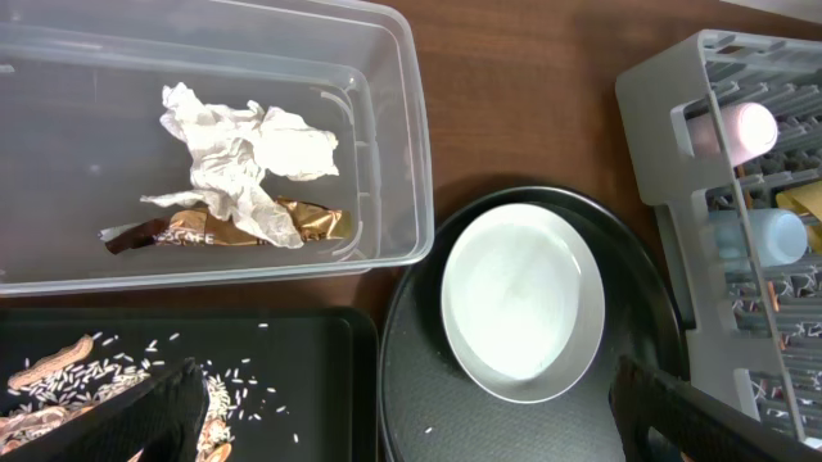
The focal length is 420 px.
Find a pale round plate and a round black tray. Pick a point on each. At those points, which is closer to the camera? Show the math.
Pale round plate: pixel (523, 297), depth: about 41.6 cm
Round black tray: pixel (446, 422), depth: about 36.7 cm
Comparison: 36.7 < 41.6
Closer to the camera: round black tray
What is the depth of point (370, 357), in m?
0.339
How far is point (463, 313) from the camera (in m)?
0.388
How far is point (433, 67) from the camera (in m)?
0.433
